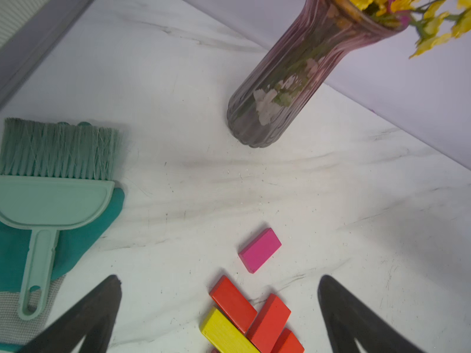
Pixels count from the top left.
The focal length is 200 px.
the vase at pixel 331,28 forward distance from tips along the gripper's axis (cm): 13.9
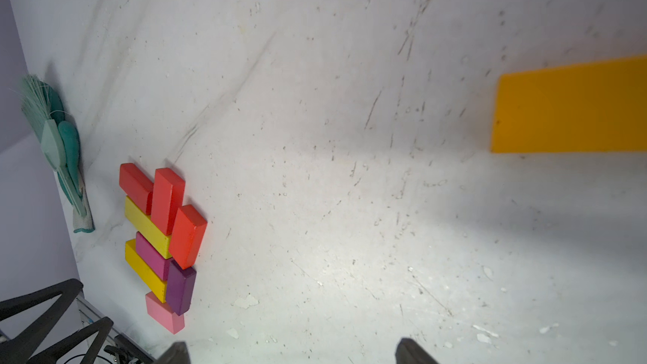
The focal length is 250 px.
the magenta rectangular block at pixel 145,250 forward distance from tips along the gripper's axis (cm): 18.8
